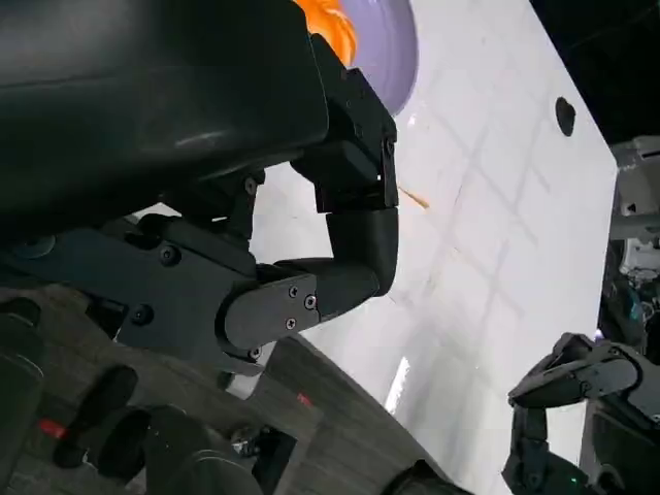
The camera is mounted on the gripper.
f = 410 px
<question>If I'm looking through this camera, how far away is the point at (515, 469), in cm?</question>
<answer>26.2 cm</answer>
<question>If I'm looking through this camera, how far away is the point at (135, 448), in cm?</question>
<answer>79.2 cm</answer>
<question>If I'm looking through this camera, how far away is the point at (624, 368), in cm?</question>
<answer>22.6 cm</answer>
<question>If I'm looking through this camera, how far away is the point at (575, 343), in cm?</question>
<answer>26.3 cm</answer>
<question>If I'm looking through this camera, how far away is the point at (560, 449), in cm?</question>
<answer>49.8 cm</answer>
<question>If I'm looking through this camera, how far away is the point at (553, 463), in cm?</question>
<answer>25.8 cm</answer>
